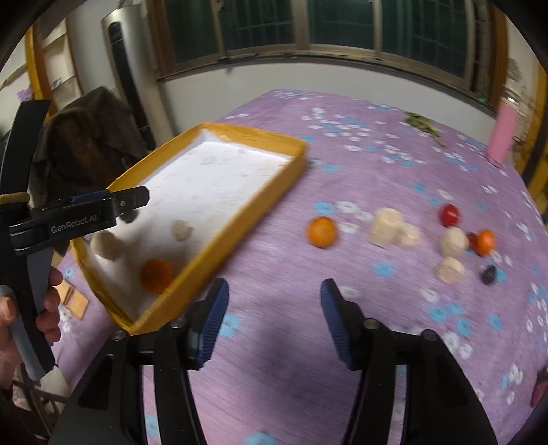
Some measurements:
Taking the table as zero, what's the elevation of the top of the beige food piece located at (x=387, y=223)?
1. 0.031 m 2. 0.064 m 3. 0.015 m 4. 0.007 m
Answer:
1
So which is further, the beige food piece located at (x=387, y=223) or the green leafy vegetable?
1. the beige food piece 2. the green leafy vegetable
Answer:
2
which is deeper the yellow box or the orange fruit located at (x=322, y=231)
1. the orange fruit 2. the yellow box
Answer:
1
